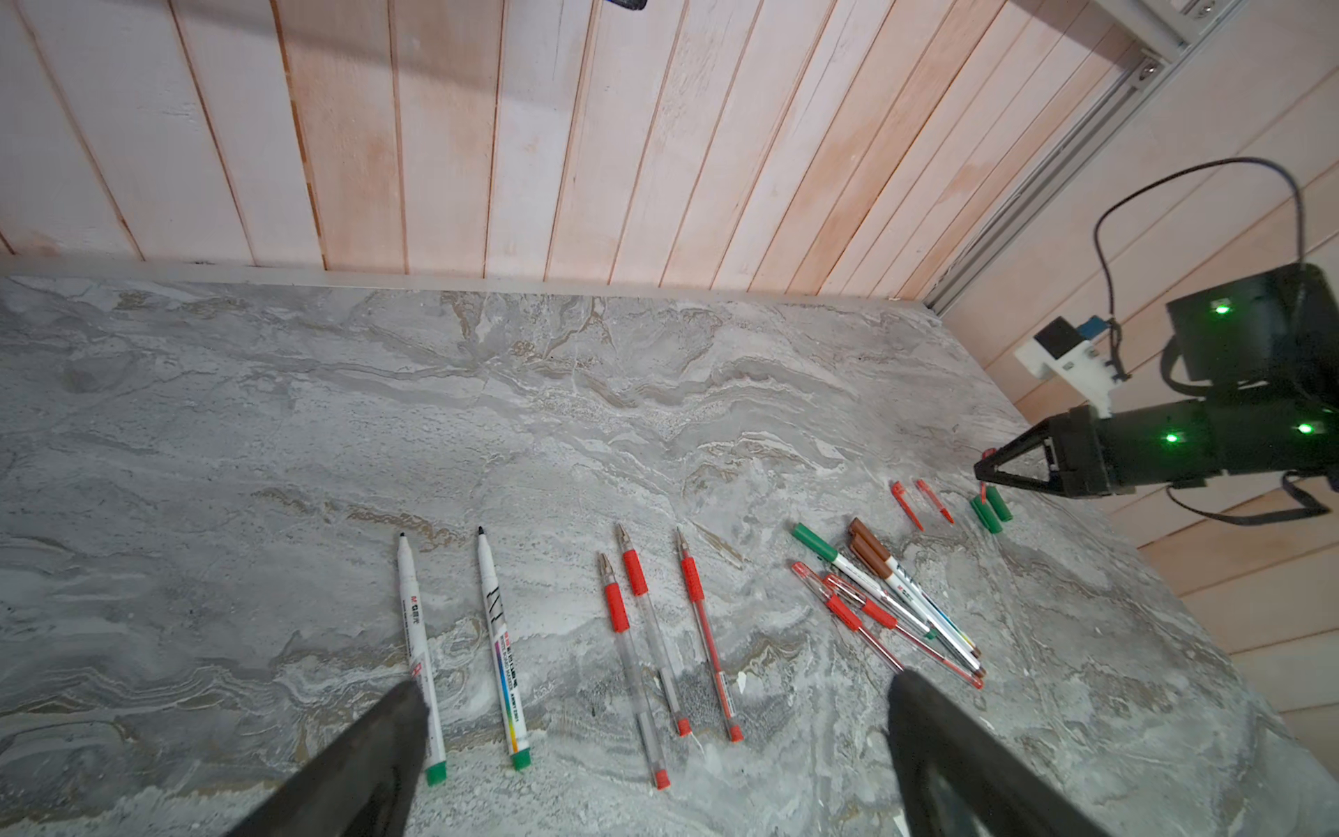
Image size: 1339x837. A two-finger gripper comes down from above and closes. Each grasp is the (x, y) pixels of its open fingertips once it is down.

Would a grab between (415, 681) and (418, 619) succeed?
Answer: No

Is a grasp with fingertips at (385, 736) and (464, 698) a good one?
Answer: No

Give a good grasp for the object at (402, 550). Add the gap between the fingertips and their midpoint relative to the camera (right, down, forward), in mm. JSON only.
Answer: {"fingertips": [[379, 614], [439, 596]], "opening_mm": 32, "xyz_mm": [-146, 96, 280]}

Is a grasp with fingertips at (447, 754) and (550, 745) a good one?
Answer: No

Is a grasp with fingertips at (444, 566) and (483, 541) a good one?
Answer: No

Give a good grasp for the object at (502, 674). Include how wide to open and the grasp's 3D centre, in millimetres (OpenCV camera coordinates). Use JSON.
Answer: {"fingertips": [[468, 644], [522, 628]], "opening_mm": 32, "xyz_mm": [-97, 116, 286]}

